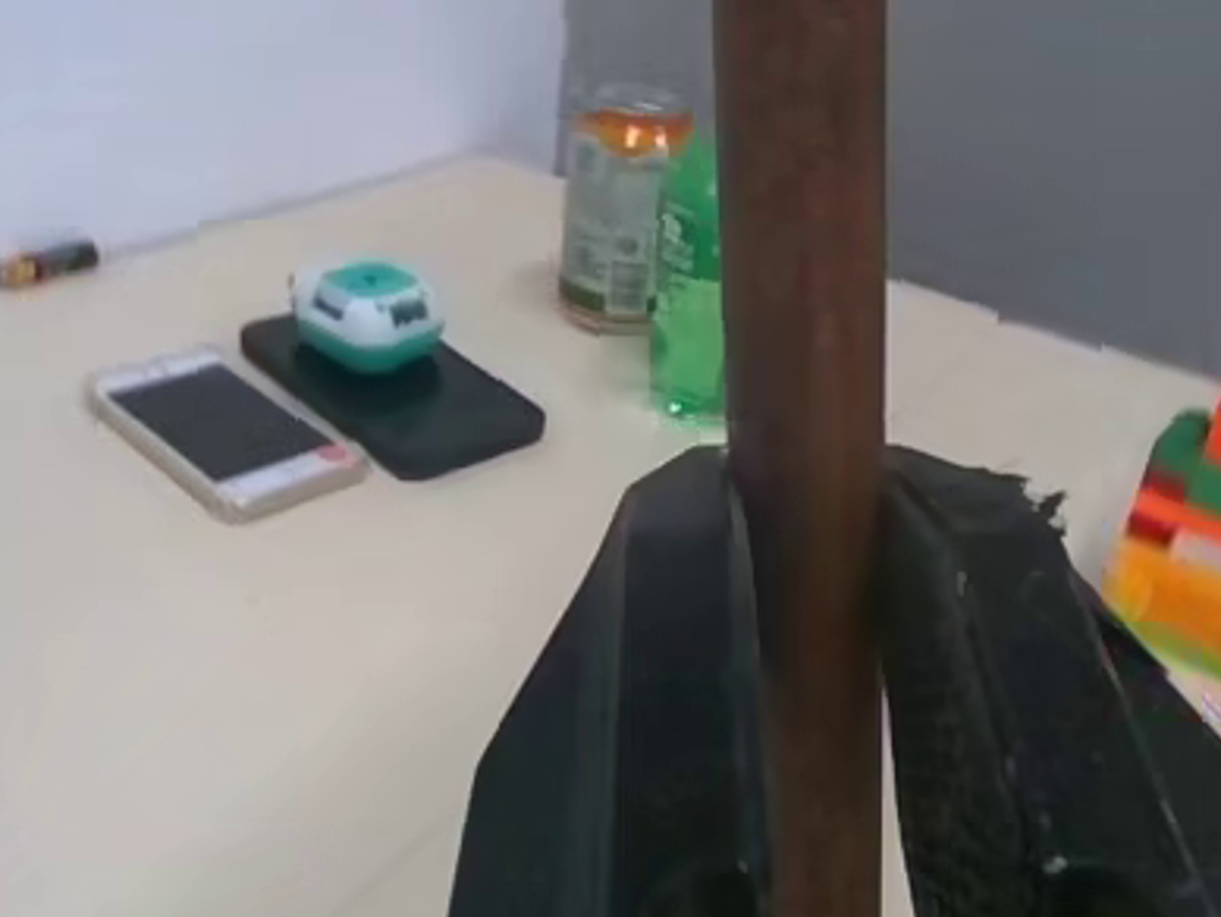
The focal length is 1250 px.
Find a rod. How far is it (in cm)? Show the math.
Pixel: (795, 89)
Edge pixels: (729, 370), (883, 370)
Apparent span = 883 - 729 = 154 px
True span ≈ 1.1 cm
Distance from the camera = focal length · true span / apparent span = 1250 · 1.1 / 154 = 8.9 cm
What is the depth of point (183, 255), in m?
0.655
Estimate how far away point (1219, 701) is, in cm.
40.8
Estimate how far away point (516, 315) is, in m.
0.631
